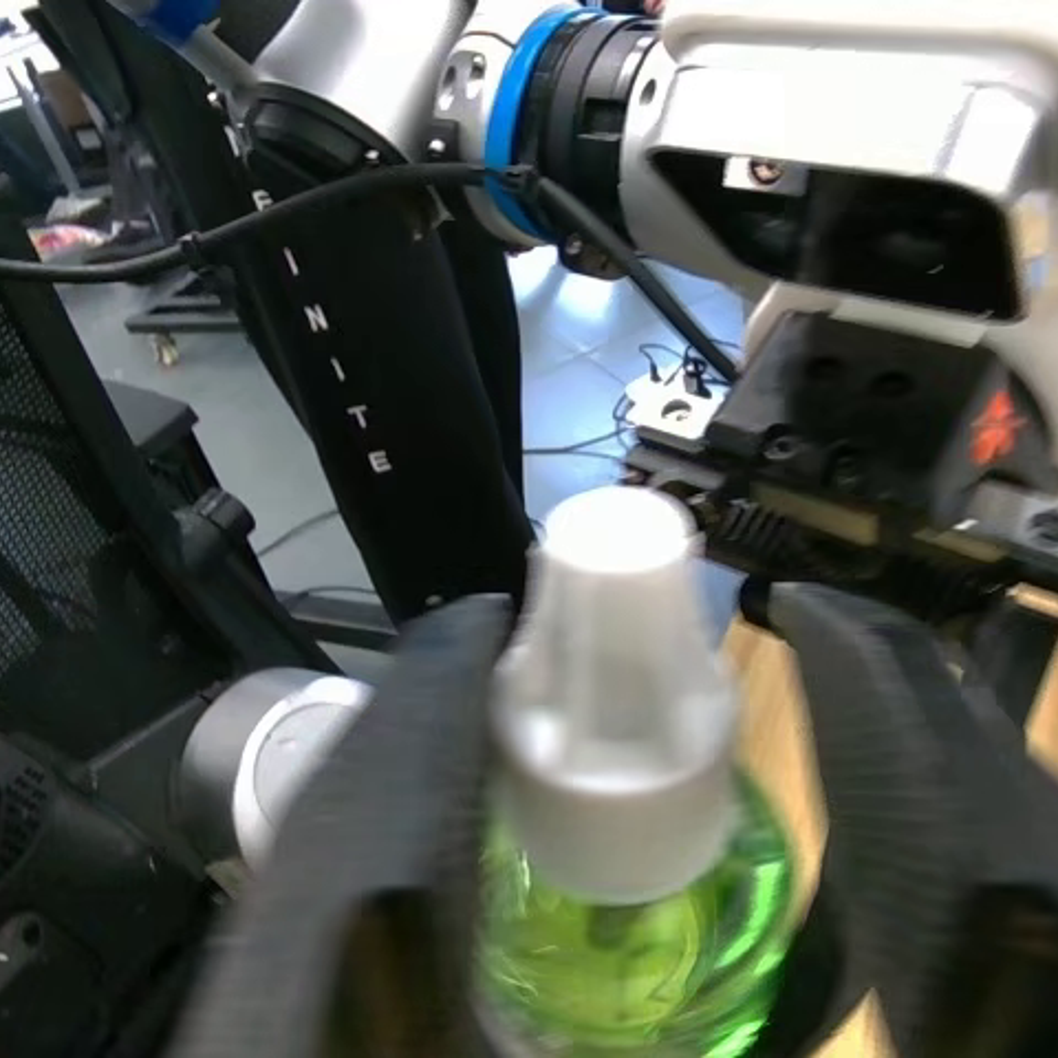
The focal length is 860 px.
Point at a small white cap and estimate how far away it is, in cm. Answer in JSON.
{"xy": [613, 693], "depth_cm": 8.5}
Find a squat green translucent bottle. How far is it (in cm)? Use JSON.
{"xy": [640, 858], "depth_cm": 8.8}
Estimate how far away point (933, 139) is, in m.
0.086
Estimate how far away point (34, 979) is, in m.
0.259
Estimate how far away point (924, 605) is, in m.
0.136
